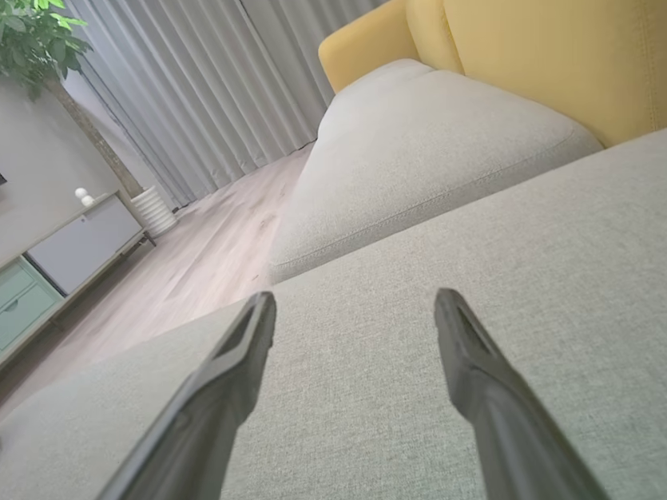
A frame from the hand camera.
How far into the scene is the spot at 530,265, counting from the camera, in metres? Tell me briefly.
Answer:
0.3 m, roughly.
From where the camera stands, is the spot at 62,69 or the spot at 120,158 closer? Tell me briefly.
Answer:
I'd say the spot at 62,69.
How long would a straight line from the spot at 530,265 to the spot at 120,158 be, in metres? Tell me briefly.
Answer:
That's roughly 4.0 m.
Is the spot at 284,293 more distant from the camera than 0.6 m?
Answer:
no
